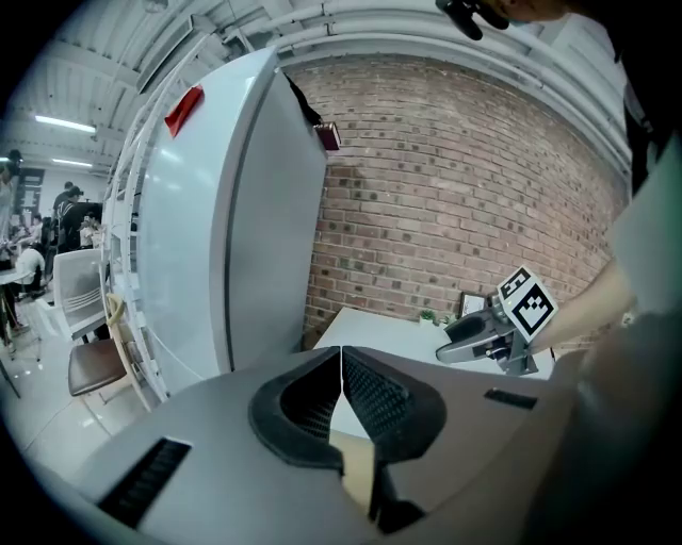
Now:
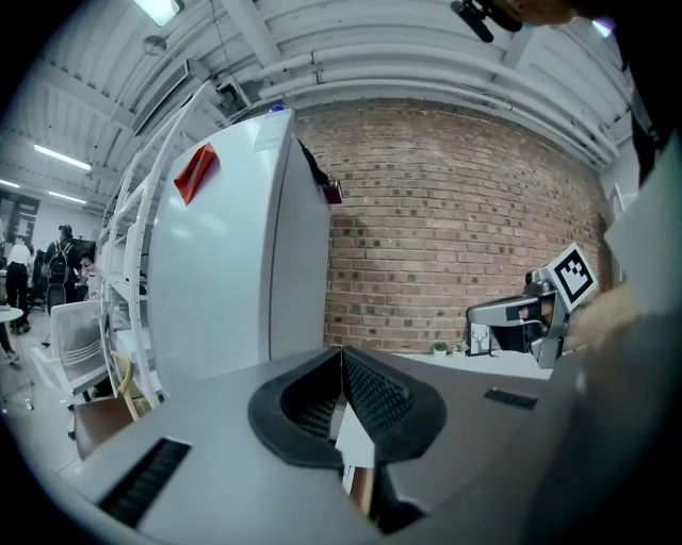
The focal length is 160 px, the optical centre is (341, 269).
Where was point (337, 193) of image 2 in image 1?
[332, 136]
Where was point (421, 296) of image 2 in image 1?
[414, 258]
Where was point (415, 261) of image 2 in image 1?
[412, 220]
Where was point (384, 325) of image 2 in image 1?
[371, 283]
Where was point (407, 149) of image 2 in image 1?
[419, 105]
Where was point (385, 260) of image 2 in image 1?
[380, 214]
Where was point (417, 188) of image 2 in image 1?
[424, 144]
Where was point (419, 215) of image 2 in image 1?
[423, 172]
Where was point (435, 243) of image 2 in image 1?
[437, 204]
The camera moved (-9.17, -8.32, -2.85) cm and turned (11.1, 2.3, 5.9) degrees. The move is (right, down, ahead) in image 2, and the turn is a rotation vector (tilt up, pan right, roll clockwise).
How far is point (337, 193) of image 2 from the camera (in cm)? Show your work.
Same point in image 1: (332, 136)
Lens distortion: too large to triangulate
Estimated depth: about 67.9 cm
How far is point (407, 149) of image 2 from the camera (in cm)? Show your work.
Same point in image 1: (419, 105)
Lens distortion: too large to triangulate
Estimated depth: about 83.5 cm
